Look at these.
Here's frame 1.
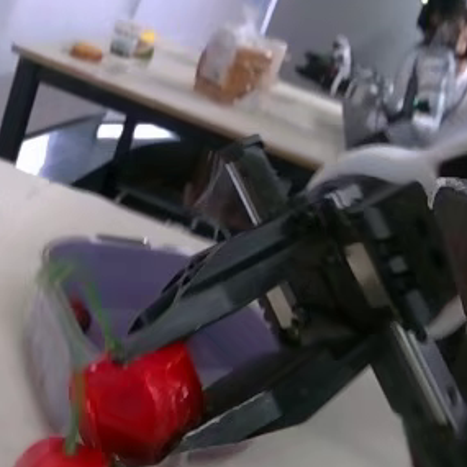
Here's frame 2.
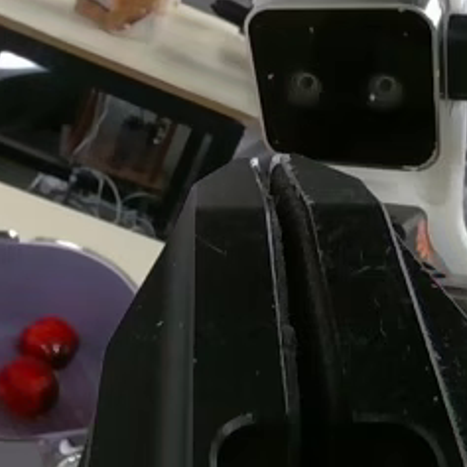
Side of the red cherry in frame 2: left.
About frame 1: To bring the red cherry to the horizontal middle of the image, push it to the right.
